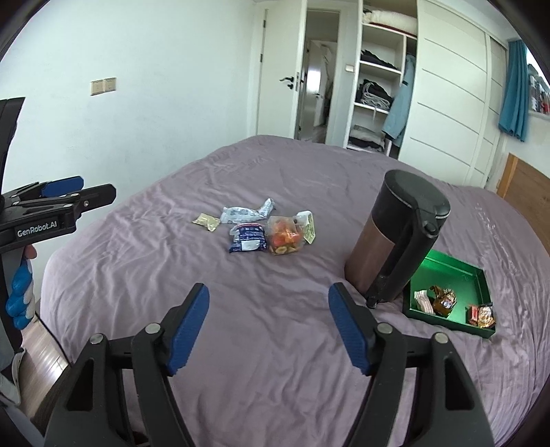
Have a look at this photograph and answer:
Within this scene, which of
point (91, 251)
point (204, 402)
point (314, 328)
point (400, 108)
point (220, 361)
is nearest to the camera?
point (204, 402)

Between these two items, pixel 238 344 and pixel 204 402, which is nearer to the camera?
pixel 204 402

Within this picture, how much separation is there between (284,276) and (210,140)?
5.614 feet

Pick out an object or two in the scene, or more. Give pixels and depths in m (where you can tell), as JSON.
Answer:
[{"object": "brown kettle", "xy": [382, 244], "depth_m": 0.308}, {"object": "green tray", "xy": [478, 275]}]

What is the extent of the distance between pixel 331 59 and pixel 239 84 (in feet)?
10.691

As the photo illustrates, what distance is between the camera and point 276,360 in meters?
0.252

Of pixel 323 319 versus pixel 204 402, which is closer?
pixel 204 402

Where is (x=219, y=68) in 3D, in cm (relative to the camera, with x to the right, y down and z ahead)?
(-43.0, -142.9, 142.9)

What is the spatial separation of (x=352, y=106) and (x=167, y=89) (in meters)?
1.310

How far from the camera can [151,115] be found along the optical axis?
3.536ft

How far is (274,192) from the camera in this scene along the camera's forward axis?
2.066 ft

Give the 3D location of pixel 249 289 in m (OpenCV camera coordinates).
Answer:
(-0.033, 0.100, 0.351)

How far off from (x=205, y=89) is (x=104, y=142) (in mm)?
961

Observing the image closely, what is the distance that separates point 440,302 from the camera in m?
0.306

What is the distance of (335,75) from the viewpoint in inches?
62.70

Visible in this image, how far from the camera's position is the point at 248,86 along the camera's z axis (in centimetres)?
192.0

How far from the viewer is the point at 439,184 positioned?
912 mm

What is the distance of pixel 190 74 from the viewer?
3.922ft
